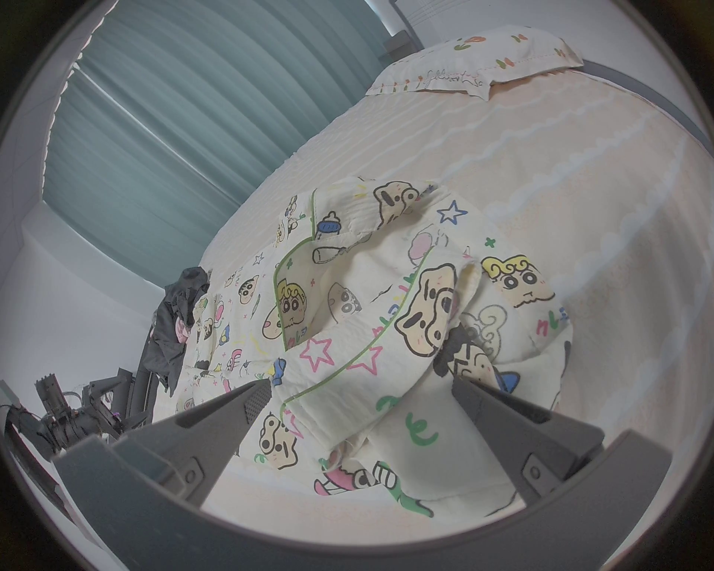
the surface at (x=209, y=335) depth: 301 mm
range to the surface at (x=193, y=200): 1210 mm
the surface at (x=264, y=132) depth (from camera): 1022 mm
the surface at (x=207, y=303) vs the surface at (x=485, y=328) closest: the surface at (x=485, y=328)
